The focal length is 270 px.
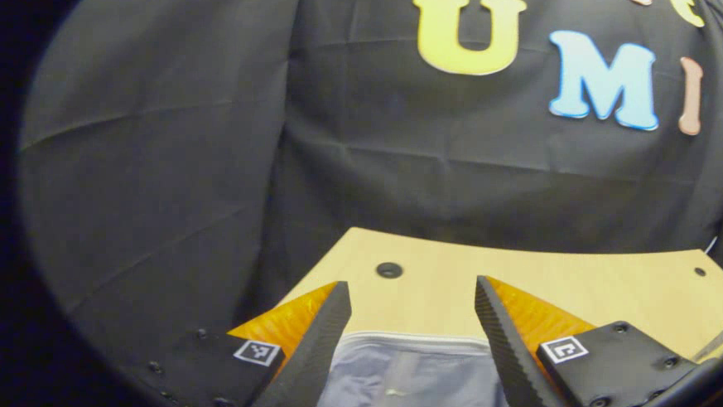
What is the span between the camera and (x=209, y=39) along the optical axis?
63.1 centimetres

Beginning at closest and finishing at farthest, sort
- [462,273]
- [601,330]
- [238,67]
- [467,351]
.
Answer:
[601,330], [467,351], [462,273], [238,67]

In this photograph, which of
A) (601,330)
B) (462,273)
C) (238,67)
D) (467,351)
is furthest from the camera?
(238,67)

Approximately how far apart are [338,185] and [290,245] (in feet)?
1.51

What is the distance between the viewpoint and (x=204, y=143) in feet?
2.56

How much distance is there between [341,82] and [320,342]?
3.288 feet

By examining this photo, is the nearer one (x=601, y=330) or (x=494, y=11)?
(x=601, y=330)

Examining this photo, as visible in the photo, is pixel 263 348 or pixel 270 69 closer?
pixel 263 348

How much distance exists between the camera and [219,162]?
0.85 m

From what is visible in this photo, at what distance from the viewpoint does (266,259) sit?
1162 millimetres

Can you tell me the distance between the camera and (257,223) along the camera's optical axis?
1.08 meters

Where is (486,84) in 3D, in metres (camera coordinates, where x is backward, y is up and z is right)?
(-0.713, 0.441, 0.399)

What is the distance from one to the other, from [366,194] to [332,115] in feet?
1.20

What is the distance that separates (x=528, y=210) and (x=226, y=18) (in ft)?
4.39

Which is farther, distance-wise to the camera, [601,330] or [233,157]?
[233,157]

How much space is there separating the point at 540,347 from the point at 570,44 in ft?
3.40

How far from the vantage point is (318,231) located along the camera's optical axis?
3.746ft

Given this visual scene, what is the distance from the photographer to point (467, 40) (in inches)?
26.98

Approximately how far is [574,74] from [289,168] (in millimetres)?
1197

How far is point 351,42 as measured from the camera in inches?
33.34

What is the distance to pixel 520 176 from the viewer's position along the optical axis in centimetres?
75.0

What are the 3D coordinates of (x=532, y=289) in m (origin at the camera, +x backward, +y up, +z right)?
(-0.475, -0.235, 0.367)

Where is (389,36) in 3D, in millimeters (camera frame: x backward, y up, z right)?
(-784, 688, 75)
